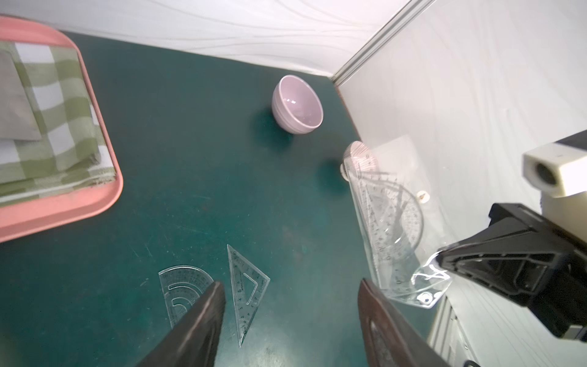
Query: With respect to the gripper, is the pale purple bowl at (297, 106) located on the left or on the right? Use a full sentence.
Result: From the hand's current position, the pale purple bowl at (297, 106) is to the right.
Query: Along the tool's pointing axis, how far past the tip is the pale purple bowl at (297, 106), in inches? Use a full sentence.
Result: Measured along the approach axis, the fingertips are short of the pale purple bowl at (297, 106) by 16.0 in.
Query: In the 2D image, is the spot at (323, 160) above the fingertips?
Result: Yes.
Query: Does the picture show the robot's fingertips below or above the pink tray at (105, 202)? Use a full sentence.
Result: The robot's fingertips appear below the pink tray at (105, 202) in the picture.
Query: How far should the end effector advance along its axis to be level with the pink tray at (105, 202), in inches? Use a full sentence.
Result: Along the gripper's pointing direction, the pink tray at (105, 202) lies ahead of the fingertips by 4.8 in.
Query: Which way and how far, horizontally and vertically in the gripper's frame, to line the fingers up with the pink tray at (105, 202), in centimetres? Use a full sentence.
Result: To line the gripper up with the pink tray at (105, 202) in its own frame, it should move 19.8 cm left and 3.4 cm down.
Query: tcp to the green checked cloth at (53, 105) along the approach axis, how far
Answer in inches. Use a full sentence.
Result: For the fingertips to be even with the green checked cloth at (53, 105), the arm must advance 6.4 in.
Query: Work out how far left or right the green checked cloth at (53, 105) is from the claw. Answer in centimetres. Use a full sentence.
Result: The side offset from the fingertips to the green checked cloth at (53, 105) works out to 24.9 cm left.
